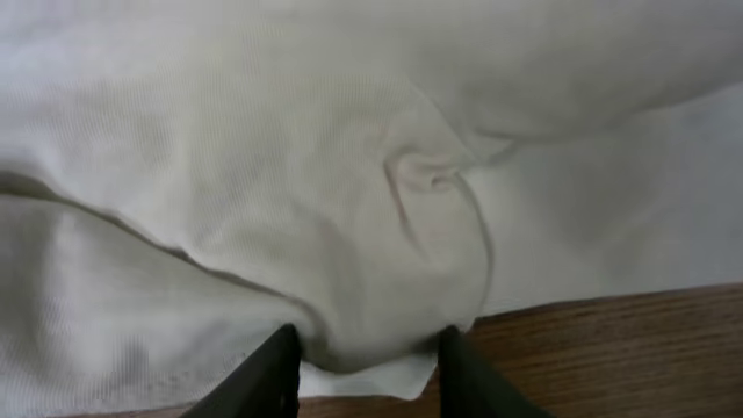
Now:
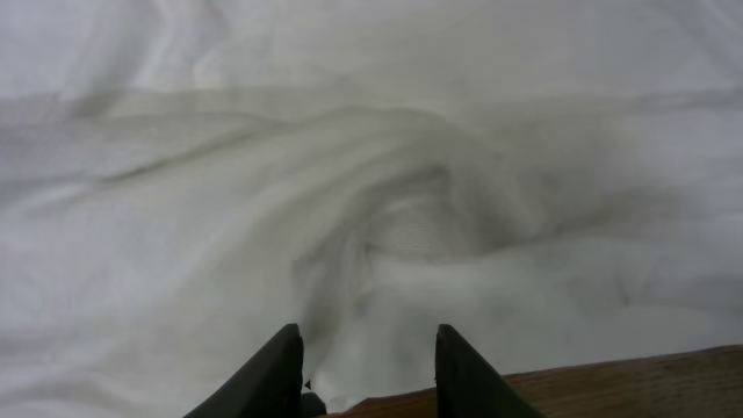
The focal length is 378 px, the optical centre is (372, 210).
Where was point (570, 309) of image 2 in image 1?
[727, 194]
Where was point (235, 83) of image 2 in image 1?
out of view
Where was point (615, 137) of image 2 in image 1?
out of view
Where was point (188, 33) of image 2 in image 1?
out of view
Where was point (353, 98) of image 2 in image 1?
out of view
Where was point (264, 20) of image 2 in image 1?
out of view
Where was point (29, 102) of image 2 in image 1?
out of view
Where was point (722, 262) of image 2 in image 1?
out of view
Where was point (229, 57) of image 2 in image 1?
out of view
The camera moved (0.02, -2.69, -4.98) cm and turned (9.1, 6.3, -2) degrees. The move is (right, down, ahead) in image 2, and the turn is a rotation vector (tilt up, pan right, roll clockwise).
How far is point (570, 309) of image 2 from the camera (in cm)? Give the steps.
Same point in image 1: (727, 194)
Lens distortion: small
Without the rotation = (727, 194) rotated by (-9.1, -6.3, 2) degrees = (658, 264)
Disparity in x = 658 − 570 = 88 px
Pixels from centre = 658 − 372 = 286 px
Depth = (focal length × move right − pixels from centre × move ahead) / disparity = (378 × 0.02 − 286 × (-4.98)) / 88 = (7.56 − (-1424.28)) / 88 = 1431.84 / 88 = 16.3 cm
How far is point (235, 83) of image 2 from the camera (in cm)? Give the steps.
Same point in image 1: out of view, so can't triangulate
Estimated depth ≈ 14.1 cm
